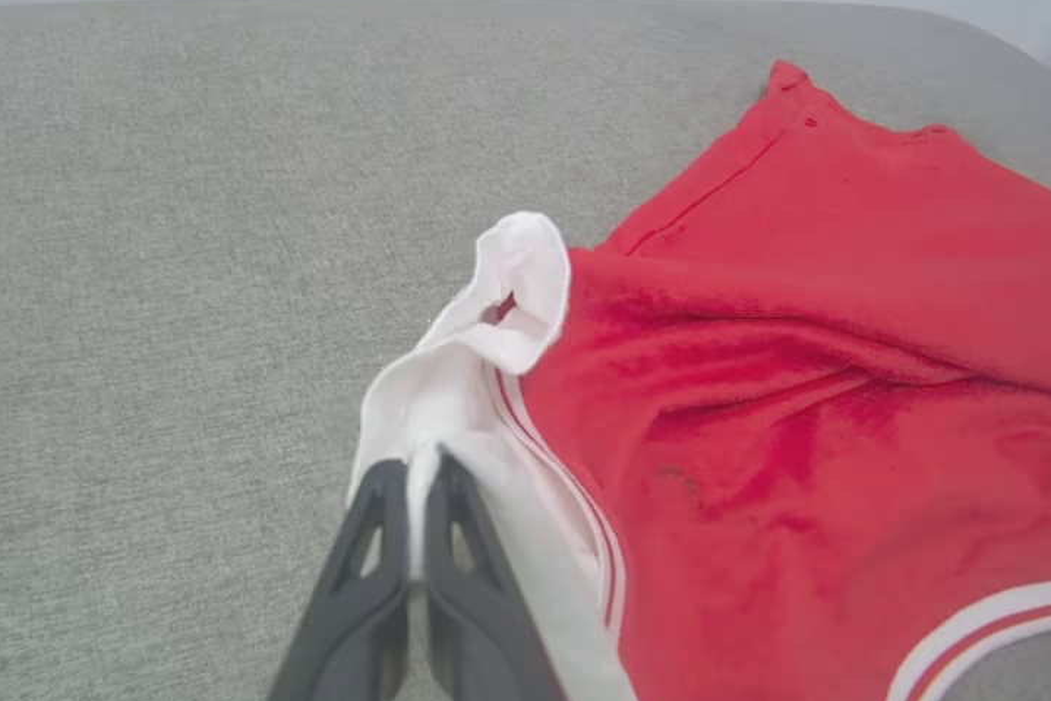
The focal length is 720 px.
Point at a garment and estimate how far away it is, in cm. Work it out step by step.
Pixel: (854, 416)
Edges: (675, 182), (1012, 641)
Size in the image = sqrt((1012 - 675)**2 + (641 - 182)**2) = 569 px
Actual size ~ 20.7 cm
Distance from the camera = focal length * actual size / size in the image = 720 * 20.7 / 569 = 26.2 cm
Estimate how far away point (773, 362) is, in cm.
24.8
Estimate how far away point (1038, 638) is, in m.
0.22
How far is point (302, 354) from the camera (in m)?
0.23
